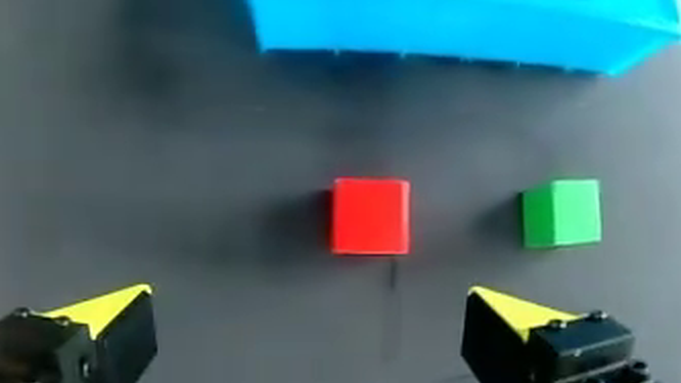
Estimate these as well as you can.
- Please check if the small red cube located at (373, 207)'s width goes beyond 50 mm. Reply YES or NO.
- NO
